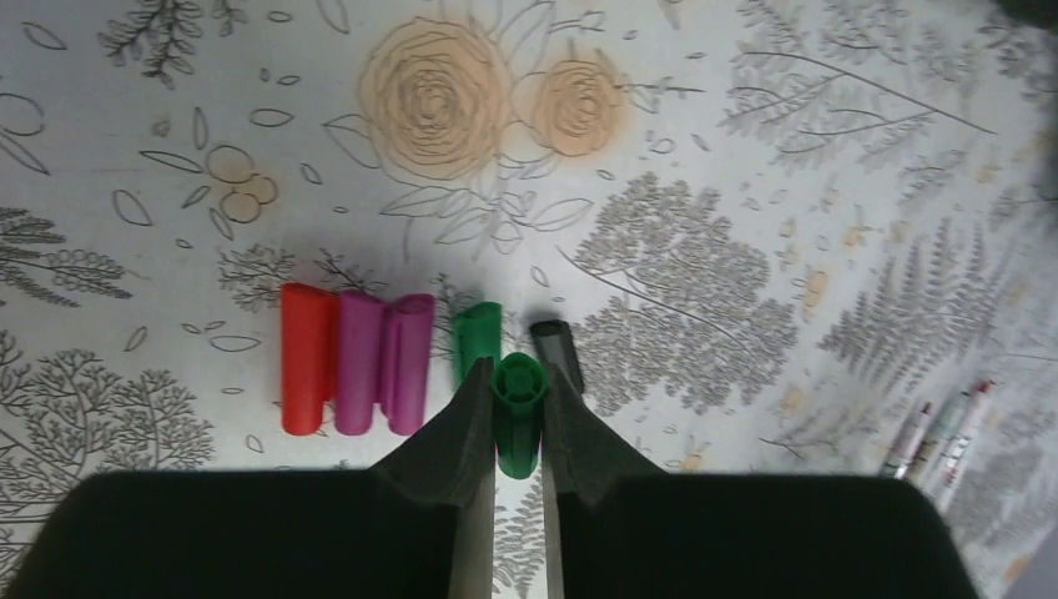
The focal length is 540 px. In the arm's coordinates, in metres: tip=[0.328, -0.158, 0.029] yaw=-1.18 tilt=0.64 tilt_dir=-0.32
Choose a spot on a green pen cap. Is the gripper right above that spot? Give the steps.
Green pen cap: at (519, 374)
Going straight down, the gripper lands at: (500, 347)
Error right in the picture: about -0.011 m (measured in the arm's xy plane; from this camera angle, the point appears right of the landing spot)
Error up in the picture: about 0.013 m (measured in the arm's xy plane; from this camera angle, the point appears below the landing spot)
Picture right, in the arm's axes = (cos(yaw), sin(yaw)) = (cos(-1.18), sin(-1.18)) = (0.381, -0.925)
Picture up, in the arm's axes = (-sin(yaw), cos(yaw)) = (0.925, 0.381)
Move = error right * picture right + error up * picture up = -0.011 * (0.381, -0.925) + 0.013 * (0.925, 0.381) = (0.008, 0.015) m
Target = tip + move = (0.328, -0.158) + (0.008, 0.015) = (0.336, -0.143) m
Length of the move = sqrt(0.008^2 + 0.015^2) = 0.017 m
Lined up (within 0.02 m)? 0.017 < 0.02, so yes
